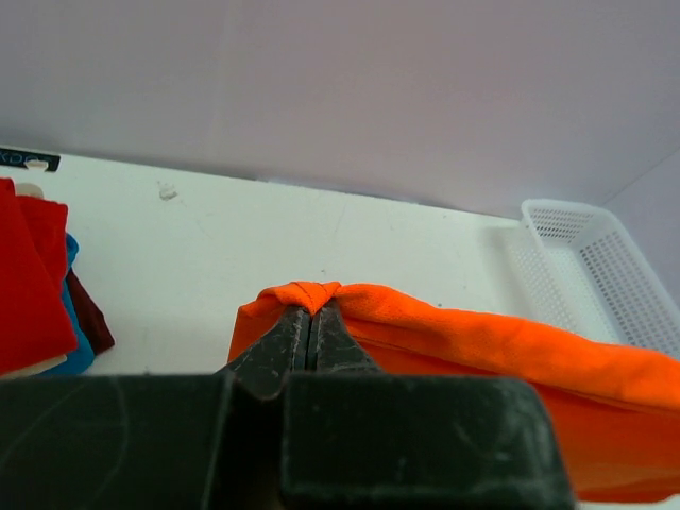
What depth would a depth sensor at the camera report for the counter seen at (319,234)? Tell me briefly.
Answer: Close to 69 cm.
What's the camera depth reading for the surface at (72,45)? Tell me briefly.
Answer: About 48 cm from the camera.
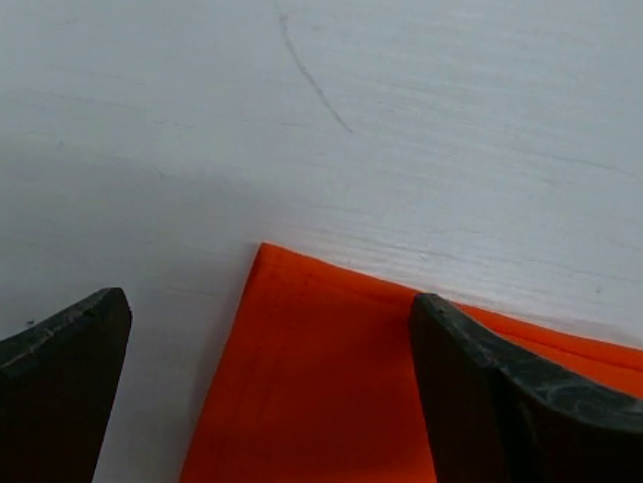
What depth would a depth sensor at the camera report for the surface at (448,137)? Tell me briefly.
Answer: Close to 17 cm.
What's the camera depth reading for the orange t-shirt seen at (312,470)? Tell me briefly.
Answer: About 16 cm from the camera.
